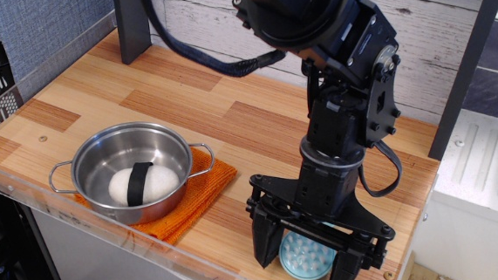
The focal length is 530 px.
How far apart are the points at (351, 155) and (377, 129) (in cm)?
2.2
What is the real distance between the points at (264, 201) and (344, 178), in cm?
6.8
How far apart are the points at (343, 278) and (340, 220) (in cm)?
4.2
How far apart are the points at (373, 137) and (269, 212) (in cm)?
9.3
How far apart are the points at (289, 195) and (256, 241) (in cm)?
4.5
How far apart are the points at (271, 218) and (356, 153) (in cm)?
7.7
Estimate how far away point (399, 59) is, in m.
0.291
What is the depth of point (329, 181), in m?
0.331
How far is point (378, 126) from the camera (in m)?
0.313
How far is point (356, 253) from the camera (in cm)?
34.2
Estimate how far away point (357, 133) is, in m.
0.314
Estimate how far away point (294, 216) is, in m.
0.373
